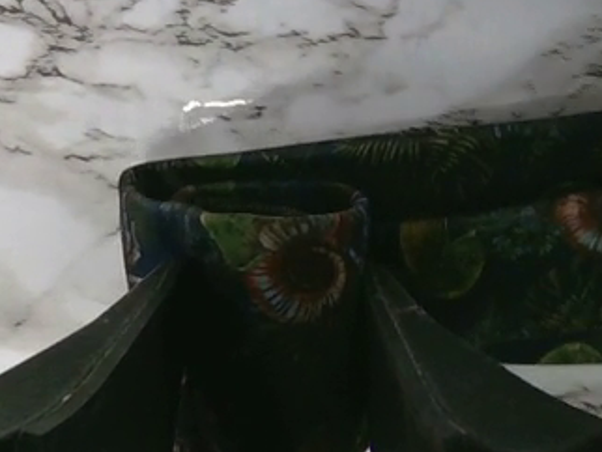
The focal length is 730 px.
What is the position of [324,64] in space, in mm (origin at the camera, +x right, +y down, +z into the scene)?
(5, -35, 158)

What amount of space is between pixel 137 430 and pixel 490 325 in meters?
0.087

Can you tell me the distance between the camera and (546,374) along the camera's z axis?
0.175 meters

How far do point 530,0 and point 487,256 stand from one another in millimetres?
52

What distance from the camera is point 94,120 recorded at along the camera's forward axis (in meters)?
0.179

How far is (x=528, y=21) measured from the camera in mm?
143

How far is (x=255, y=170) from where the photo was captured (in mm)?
164

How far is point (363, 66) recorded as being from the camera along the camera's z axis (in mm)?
155

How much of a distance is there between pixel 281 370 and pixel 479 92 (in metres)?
0.070

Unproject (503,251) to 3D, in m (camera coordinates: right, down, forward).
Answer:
(0.042, 0.005, 0.152)

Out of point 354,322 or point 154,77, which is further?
point 154,77

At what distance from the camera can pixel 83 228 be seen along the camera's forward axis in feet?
0.638

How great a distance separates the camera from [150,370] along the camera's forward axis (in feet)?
0.358

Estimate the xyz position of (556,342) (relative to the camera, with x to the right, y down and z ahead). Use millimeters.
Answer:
(55, 25, 159)

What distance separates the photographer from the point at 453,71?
0.151 m

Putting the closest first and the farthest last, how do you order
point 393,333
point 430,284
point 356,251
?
point 393,333
point 356,251
point 430,284

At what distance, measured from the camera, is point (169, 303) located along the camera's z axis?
124 mm

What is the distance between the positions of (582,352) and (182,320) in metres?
0.088

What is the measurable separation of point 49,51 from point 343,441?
0.113 m

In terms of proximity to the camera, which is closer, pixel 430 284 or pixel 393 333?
pixel 393 333

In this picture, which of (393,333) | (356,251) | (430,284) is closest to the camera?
(393,333)

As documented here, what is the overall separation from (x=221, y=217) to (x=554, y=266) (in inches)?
2.75

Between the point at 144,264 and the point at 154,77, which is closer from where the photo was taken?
the point at 144,264
